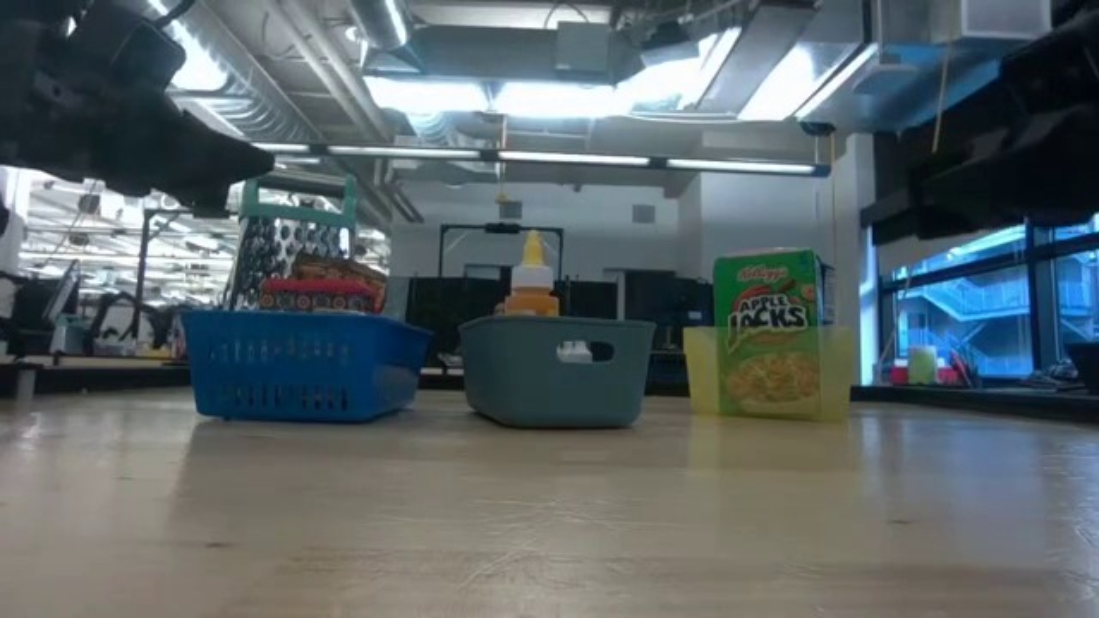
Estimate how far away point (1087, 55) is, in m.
0.310
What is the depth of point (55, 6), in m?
0.368
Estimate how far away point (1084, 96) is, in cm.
32.1
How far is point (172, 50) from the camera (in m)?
0.384
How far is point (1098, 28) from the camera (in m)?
0.306
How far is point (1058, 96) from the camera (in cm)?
33.2
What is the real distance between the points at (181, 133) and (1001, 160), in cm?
48.2
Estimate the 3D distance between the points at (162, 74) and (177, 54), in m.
0.018
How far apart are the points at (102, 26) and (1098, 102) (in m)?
0.589
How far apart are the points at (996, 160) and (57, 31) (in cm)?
49.9
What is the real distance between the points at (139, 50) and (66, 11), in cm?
7.2
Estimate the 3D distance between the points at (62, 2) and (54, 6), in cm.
0.8
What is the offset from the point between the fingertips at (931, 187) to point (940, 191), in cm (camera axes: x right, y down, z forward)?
0.2, 0.3, -0.4
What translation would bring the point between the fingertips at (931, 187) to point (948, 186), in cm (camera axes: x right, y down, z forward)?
0.6, 0.0, -0.5
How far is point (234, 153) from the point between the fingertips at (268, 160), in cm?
2.0
